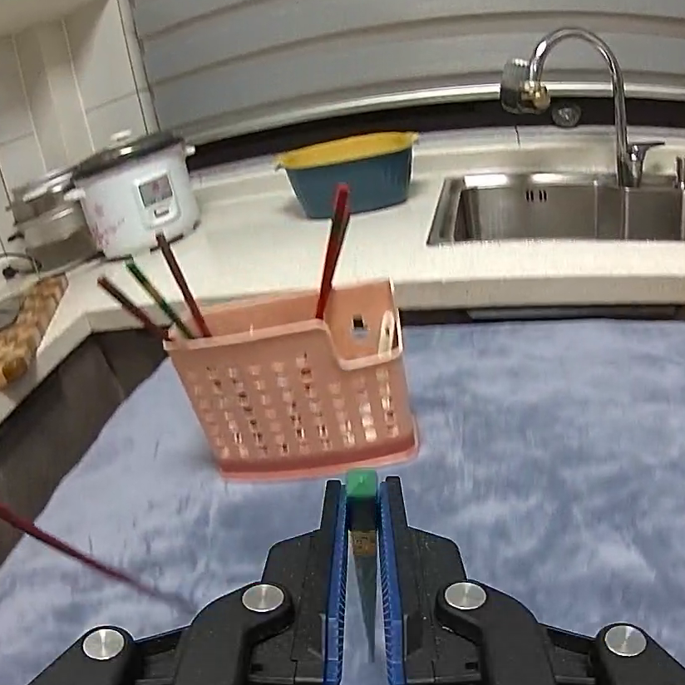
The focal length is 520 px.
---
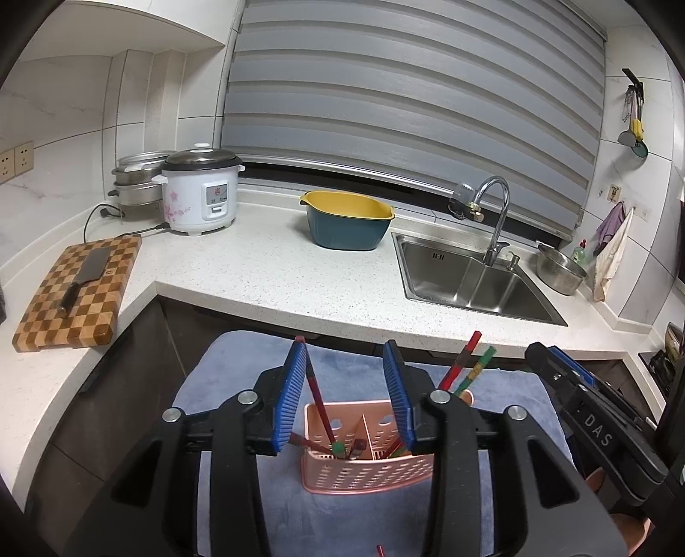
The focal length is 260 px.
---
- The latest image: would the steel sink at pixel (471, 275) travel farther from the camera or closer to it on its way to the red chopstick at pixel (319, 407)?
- Closer.
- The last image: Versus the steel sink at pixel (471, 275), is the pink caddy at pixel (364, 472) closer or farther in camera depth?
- Closer.
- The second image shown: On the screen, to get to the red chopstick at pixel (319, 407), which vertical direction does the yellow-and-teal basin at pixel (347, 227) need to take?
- Down.
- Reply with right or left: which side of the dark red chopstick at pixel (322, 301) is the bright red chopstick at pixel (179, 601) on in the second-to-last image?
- Left.
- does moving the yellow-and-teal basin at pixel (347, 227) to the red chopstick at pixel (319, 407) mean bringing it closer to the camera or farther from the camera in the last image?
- Closer.
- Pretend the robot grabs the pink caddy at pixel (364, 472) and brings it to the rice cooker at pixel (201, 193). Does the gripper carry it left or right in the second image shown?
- Left.
